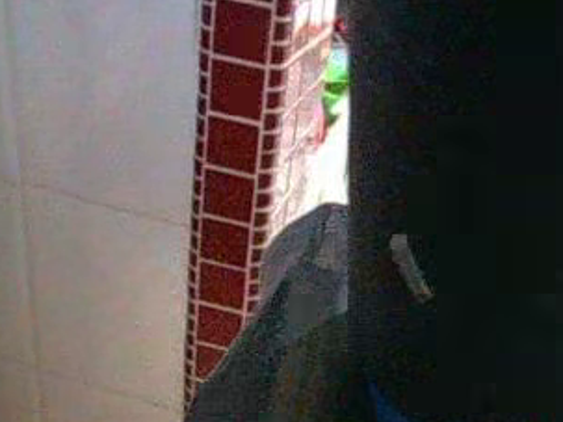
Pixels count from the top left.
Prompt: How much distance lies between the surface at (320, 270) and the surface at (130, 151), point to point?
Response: 59.4 cm or so.

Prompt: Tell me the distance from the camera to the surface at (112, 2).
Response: Approximately 59.0 cm.

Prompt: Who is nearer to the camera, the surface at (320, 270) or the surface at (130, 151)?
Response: The surface at (320, 270) is nearer.

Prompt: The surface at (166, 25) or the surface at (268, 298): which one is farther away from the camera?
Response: the surface at (166, 25)

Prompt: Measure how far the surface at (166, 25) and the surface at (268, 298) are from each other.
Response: Roughly 53.8 cm.

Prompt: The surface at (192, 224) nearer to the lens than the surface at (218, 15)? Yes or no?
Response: no

